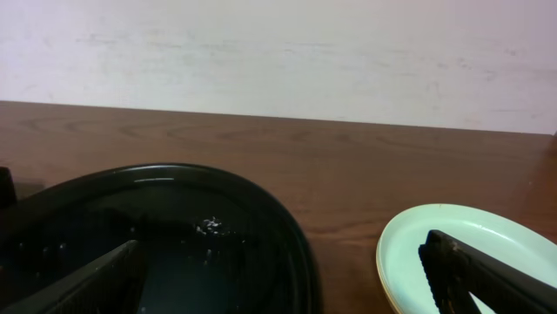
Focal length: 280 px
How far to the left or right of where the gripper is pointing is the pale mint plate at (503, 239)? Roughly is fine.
Looks like 25 centimetres right.

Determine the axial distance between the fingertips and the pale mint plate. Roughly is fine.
Looks like 17 centimetres.

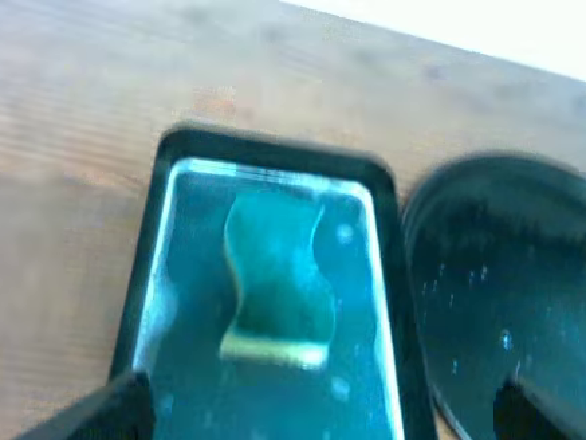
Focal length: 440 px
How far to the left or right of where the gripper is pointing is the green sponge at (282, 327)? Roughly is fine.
Looks like 3 centimetres left.

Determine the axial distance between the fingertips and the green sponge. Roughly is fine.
Looks like 16 centimetres.

